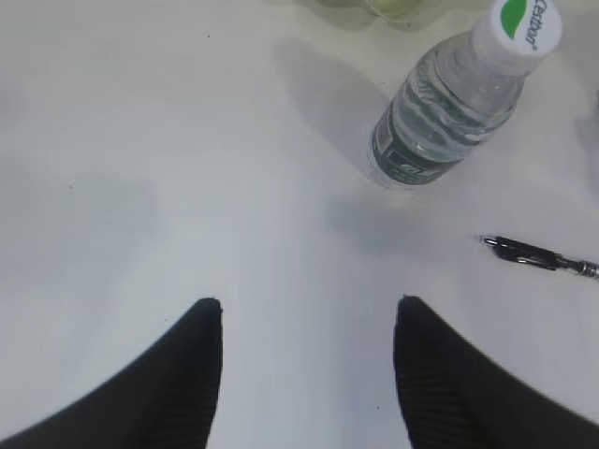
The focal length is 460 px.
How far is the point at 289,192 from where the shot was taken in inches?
13.46

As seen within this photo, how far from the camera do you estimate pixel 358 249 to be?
33.7 centimetres

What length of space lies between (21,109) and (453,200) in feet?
1.07

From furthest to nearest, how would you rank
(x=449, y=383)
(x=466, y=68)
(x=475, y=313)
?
1. (x=475, y=313)
2. (x=466, y=68)
3. (x=449, y=383)

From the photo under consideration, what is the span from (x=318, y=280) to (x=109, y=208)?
0.514 ft

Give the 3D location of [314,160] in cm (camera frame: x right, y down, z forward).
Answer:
(1.1, -3.8, 34.9)

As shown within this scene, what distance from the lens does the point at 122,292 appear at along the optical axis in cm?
31.5

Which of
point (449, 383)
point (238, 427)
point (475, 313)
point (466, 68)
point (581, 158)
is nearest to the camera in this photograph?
point (449, 383)

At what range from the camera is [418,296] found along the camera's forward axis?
34.2 centimetres

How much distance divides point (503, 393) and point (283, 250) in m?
0.26

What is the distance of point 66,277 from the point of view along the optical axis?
313 mm

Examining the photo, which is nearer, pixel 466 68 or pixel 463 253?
pixel 466 68

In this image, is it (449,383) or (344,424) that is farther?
(344,424)

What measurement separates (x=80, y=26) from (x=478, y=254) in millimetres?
347

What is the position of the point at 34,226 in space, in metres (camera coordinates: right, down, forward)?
(-0.182, 0.012, 0.318)

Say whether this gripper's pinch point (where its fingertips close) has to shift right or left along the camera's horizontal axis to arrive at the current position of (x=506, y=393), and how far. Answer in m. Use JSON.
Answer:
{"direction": "right", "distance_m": 0.031}

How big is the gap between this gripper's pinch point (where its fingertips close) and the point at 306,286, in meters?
0.21

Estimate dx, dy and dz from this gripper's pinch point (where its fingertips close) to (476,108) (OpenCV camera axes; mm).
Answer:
(84, -82, 106)

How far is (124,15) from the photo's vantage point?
14.15 inches

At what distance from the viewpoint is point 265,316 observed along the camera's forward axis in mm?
320

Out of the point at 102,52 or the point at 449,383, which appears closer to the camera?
the point at 449,383

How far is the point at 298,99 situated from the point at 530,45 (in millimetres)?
198

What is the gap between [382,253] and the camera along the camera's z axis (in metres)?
0.34

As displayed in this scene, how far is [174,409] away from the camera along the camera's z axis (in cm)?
8.2

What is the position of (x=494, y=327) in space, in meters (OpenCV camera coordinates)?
(0.140, 0.085, 0.335)

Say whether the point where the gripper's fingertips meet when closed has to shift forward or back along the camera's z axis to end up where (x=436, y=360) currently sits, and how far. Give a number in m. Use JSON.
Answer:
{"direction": "back", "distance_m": 0.033}

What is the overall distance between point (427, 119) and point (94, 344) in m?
0.25
